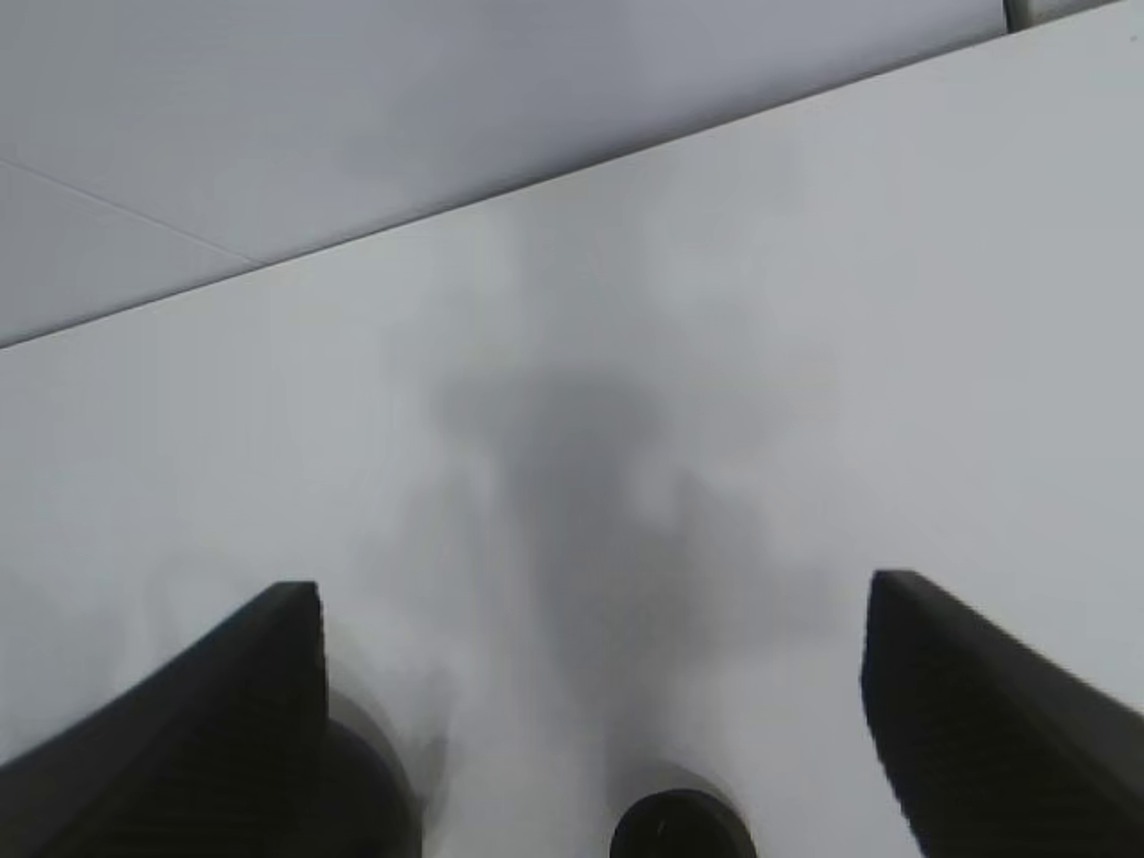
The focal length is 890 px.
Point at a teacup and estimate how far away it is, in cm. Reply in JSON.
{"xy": [680, 832], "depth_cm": 33.0}
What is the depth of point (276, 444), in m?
0.516
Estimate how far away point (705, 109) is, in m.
0.440
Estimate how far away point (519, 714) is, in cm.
39.8
